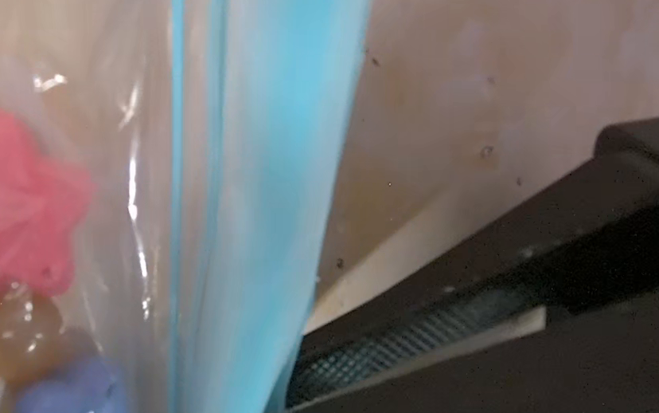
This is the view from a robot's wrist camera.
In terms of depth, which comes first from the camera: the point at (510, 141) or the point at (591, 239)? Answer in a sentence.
The closer one is the point at (591, 239).

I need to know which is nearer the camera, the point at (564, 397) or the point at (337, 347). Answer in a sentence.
The closer one is the point at (564, 397).

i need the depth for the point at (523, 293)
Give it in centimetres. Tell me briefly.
Around 9.2 centimeters.

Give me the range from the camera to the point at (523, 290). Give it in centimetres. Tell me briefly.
9.2 centimeters, roughly.

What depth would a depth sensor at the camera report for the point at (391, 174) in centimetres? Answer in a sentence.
I'd estimate 11.2 centimeters.

